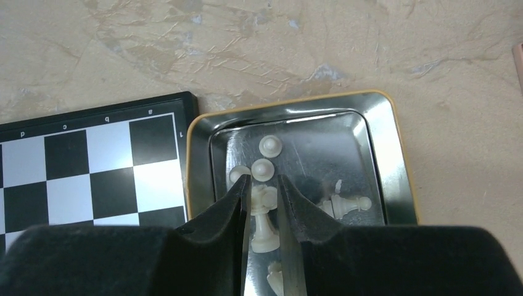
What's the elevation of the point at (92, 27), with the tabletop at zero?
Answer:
About 0.000 metres
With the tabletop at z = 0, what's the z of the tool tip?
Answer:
About 0.043 metres
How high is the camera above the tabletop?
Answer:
About 0.193 metres
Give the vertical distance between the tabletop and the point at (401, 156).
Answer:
About 0.050 metres
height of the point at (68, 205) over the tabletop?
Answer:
About 0.017 metres
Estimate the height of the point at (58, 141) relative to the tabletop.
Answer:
About 0.017 metres
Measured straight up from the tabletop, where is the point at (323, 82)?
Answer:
About 0.000 metres
